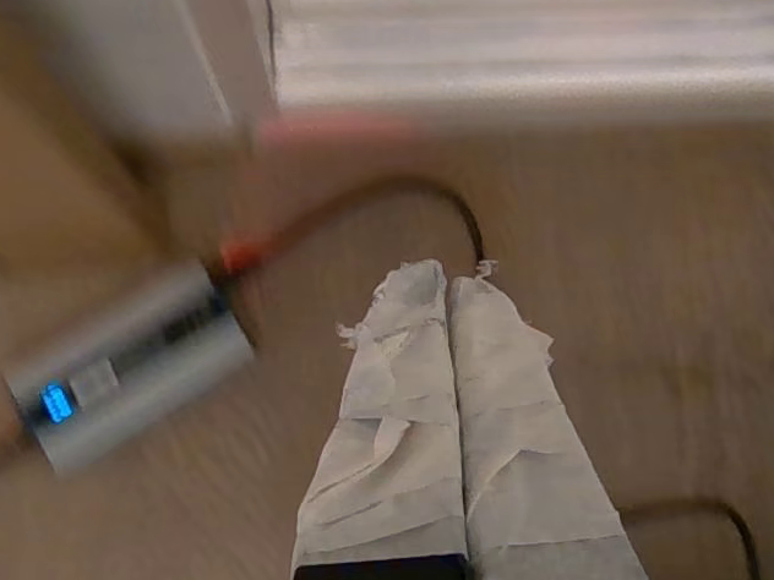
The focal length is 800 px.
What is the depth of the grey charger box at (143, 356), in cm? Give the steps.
Real span ≈ 22.5 cm
Edge pixels: (27, 428), (228, 305)
Apparent span = √((228 − 27)² + (428 − 305)²) = 236 px
Depth = focal length × real span ÷ apparent span = 800 × 22.5 ÷ 236 = 76.3 cm
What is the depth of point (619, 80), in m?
0.802
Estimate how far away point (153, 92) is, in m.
0.734
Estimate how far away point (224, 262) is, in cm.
84.8
